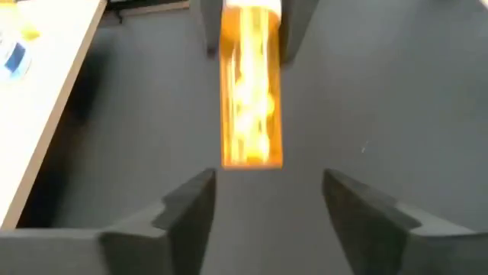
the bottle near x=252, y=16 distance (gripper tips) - 67mm
